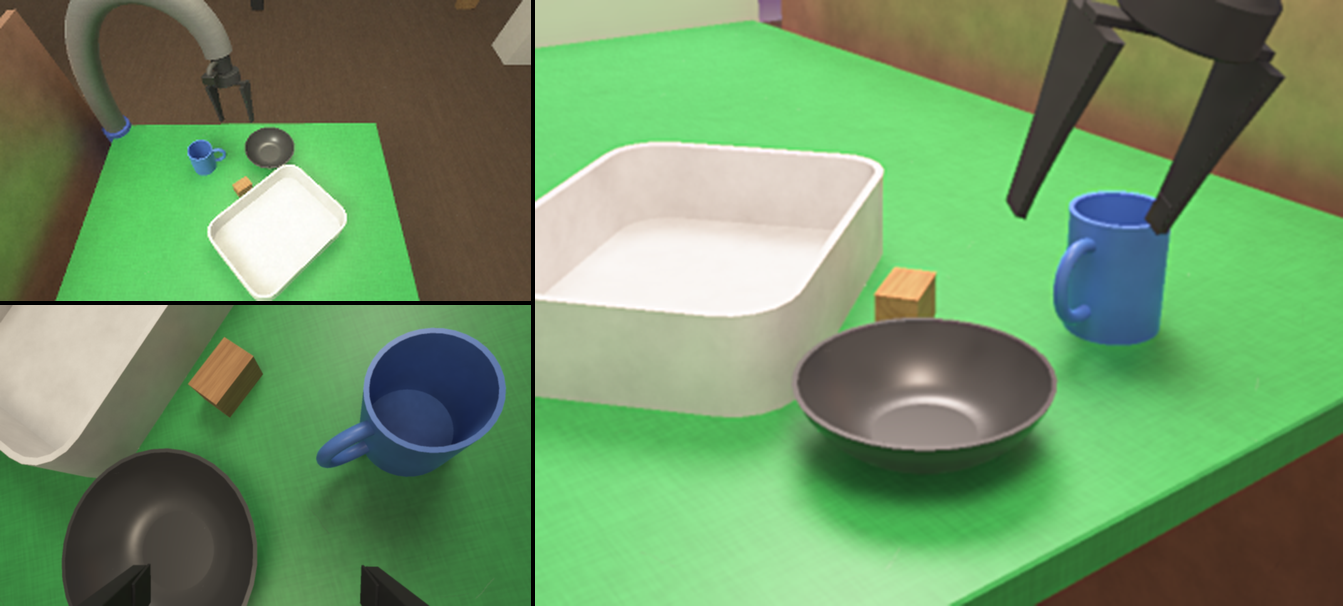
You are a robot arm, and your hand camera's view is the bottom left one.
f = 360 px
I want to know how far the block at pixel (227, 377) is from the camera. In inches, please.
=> 11.1
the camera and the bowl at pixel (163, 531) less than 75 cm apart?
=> yes
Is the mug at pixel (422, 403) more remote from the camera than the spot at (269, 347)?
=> no
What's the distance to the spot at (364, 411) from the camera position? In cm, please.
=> 21.3
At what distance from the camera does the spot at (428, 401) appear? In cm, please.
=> 27.4
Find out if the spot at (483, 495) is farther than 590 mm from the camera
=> no
